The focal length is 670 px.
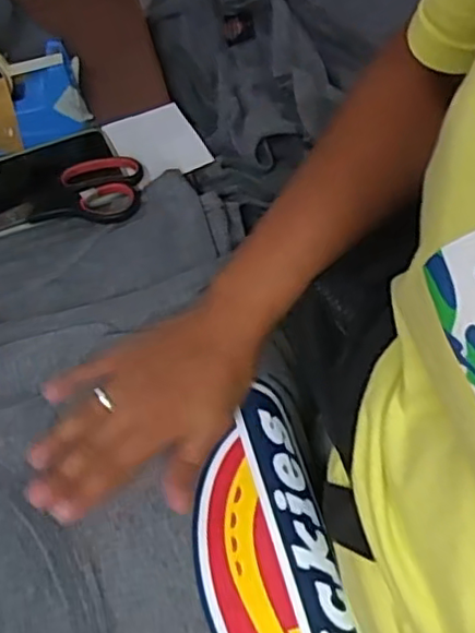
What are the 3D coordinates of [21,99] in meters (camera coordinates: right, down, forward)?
(-0.183, -0.184, 0.536)

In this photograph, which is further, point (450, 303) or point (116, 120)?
point (116, 120)

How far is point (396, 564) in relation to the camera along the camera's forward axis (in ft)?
0.977

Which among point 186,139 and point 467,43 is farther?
point 186,139

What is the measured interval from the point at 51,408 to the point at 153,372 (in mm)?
69

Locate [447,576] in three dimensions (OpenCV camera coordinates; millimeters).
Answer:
(75, 93, 275)

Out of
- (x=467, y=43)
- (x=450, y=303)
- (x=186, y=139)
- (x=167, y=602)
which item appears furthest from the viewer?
(x=186, y=139)

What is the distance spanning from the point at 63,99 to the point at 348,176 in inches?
10.57

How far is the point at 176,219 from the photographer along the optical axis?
0.507 meters

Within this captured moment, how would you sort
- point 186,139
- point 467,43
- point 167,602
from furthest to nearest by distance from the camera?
point 186,139
point 167,602
point 467,43

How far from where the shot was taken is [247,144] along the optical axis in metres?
0.580

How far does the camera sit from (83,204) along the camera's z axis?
0.520 m

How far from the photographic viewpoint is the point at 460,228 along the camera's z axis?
225 mm

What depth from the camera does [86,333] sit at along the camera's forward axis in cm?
45.4

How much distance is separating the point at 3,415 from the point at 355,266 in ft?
0.772

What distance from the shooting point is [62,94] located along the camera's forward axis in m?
0.534

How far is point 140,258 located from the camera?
488mm

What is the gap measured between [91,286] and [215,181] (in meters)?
0.172

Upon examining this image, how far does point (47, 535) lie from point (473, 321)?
28.7 centimetres

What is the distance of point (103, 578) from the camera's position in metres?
0.398

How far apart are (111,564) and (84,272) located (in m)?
0.196

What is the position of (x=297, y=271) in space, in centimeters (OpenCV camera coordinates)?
(3.5, -2.9, 41.8)
